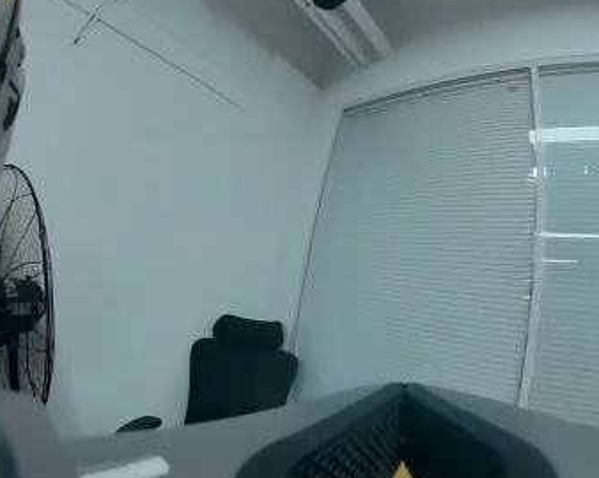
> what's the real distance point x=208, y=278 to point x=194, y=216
Around 0.31 meters, point to point.
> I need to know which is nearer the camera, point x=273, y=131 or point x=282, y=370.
point x=282, y=370
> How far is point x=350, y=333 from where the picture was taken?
About 1.11 meters.
